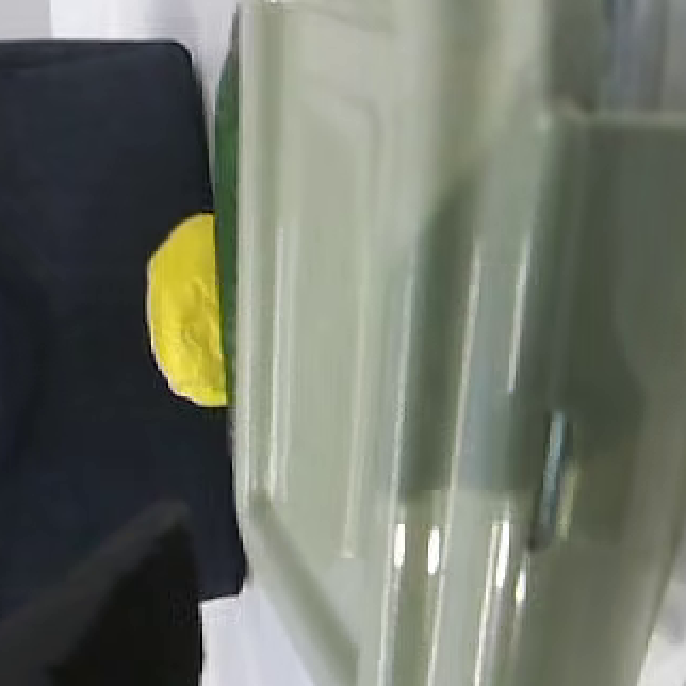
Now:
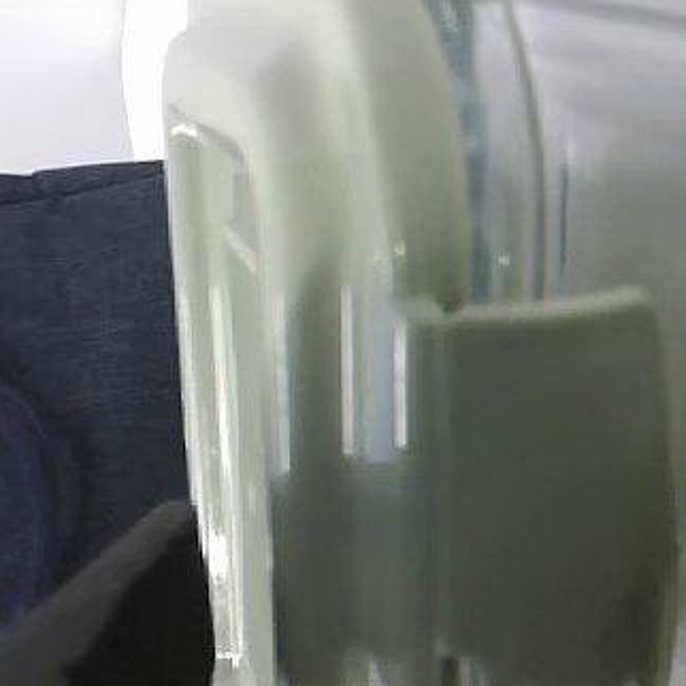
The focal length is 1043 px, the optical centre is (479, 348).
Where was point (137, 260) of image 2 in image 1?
[96, 139]
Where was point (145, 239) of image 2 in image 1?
[104, 119]
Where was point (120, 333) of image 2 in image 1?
[78, 209]
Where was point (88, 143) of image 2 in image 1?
[5, 26]
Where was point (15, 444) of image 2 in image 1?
out of view
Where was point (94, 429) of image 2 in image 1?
[51, 301]
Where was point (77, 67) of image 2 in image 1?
out of view
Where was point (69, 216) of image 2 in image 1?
[26, 89]
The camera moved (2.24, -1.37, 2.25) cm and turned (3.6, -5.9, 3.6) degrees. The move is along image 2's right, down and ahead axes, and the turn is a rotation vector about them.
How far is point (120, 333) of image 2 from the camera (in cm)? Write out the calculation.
In image 1: (78, 209)
Lens distortion: small
Without the rotation = (78, 209) rotated by (-3.6, 5.9, -3.6) degrees = (193, 300)
Shift in x = 193 − 120 = 73 px
Pixels from centre = 193 − 479 = -286 px
Depth = (focal length × move right − pixels from centre × move ahead) / shift = (1043 × 2.24 − (-286) × 2.25) / 73 = (2336.32 − (-643.5)) / 73 = 2979.82 / 73 = 40.8 cm
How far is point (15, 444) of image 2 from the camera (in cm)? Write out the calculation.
In image 1: out of view, so can't triangulate
Depth by eye ≈ 37.3 cm
